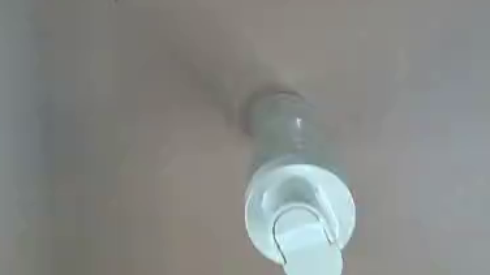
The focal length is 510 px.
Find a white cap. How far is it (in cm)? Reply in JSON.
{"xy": [299, 203], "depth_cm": 24.5}
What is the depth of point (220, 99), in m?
0.486
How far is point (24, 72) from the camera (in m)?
0.486
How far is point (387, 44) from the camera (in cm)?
46.9
